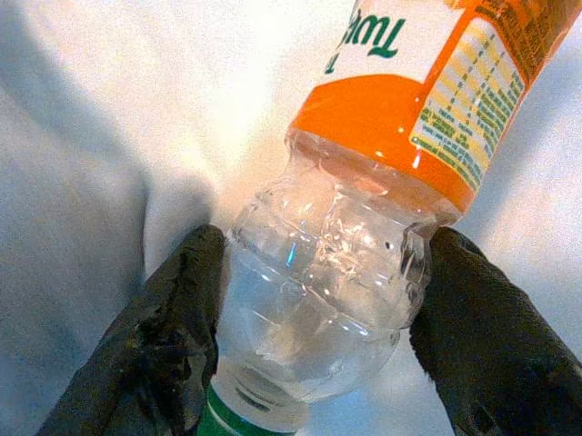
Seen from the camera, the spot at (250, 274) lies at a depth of 8.5 centimeters.
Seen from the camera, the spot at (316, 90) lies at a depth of 8.1 centimeters.
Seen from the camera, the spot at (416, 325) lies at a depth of 8.9 centimeters.
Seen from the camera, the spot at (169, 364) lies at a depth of 6.1 centimeters.
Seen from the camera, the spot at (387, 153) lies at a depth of 6.9 centimeters.
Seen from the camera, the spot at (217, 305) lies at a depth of 8.8 centimeters.
